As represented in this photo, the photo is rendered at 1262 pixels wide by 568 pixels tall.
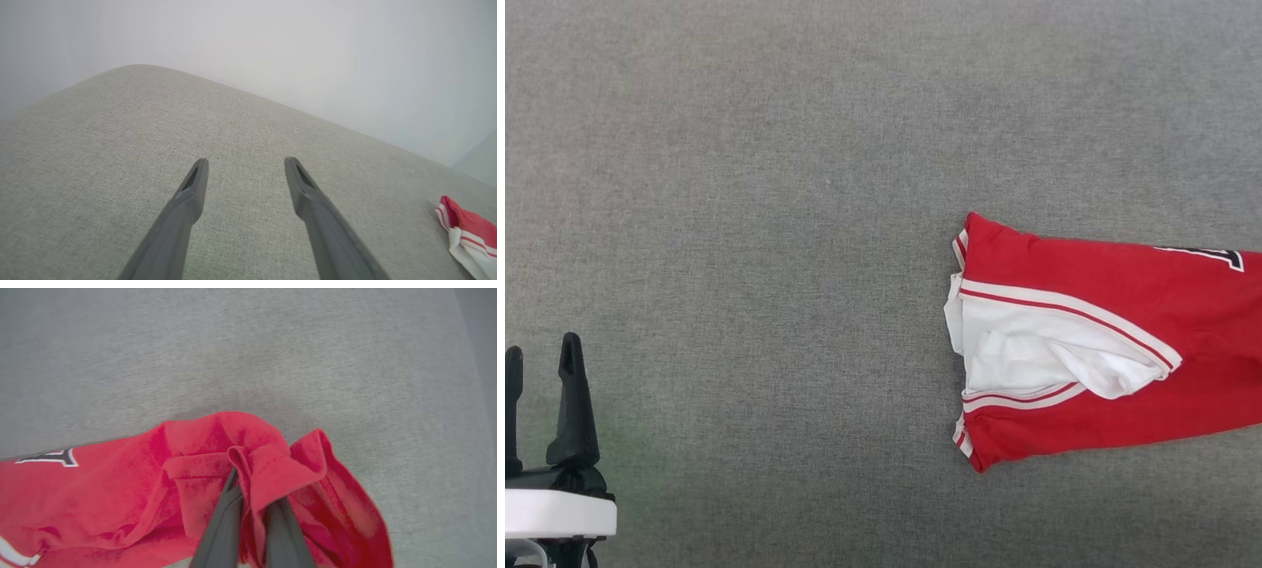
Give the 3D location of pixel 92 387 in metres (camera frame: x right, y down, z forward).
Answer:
(-0.145, -0.038, 0.177)

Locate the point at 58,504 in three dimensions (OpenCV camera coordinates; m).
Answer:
(-0.153, 0.062, 0.149)

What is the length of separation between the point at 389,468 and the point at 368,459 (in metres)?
0.018

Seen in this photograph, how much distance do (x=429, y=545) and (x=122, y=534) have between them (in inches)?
9.38

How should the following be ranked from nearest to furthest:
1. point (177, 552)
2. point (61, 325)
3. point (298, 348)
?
point (177, 552) → point (298, 348) → point (61, 325)

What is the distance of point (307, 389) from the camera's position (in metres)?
0.159

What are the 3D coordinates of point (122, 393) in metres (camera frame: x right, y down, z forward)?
(-0.114, -0.031, 0.173)

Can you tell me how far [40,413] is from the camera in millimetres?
180

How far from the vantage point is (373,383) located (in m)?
0.155

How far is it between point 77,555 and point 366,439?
254mm

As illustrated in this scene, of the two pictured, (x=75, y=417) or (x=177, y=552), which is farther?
(x=75, y=417)

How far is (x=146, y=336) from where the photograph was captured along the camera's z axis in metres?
0.177

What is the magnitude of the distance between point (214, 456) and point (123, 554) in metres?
0.108

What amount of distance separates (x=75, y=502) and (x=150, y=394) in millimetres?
105

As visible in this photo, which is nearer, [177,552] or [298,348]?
[177,552]

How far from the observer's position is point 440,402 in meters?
0.150

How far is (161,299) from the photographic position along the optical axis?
0.181 meters

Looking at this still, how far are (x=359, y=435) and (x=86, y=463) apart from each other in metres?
0.226

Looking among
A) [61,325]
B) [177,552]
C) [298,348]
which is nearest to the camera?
[177,552]

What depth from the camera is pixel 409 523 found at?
0.144 metres

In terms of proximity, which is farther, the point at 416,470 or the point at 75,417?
the point at 75,417

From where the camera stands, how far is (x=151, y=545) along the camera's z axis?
0.473 ft

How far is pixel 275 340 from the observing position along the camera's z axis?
16.6 cm
